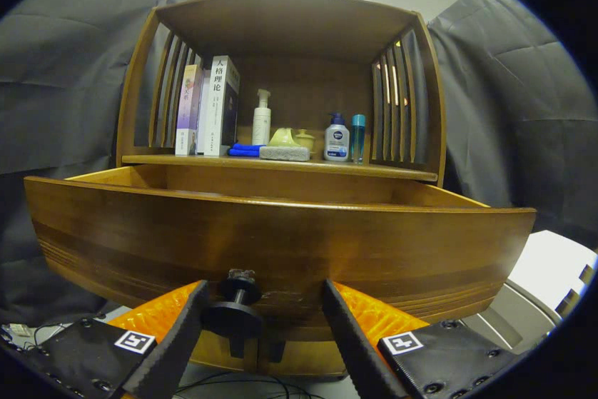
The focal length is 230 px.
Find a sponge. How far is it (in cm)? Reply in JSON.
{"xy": [271, 153], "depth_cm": 34.1}
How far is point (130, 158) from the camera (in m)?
0.346
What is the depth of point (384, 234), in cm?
13.3
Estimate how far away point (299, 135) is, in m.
0.573
